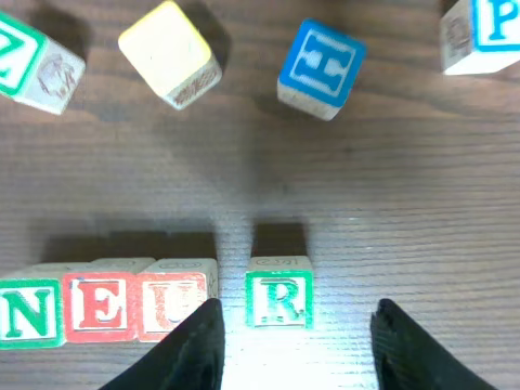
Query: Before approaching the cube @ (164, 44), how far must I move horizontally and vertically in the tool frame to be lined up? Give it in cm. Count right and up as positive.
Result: (-5.4, 6.4)
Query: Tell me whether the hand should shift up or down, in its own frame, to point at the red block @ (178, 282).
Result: down
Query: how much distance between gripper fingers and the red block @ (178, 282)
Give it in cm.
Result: 7.4
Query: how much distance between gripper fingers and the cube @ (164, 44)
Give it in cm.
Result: 12.2
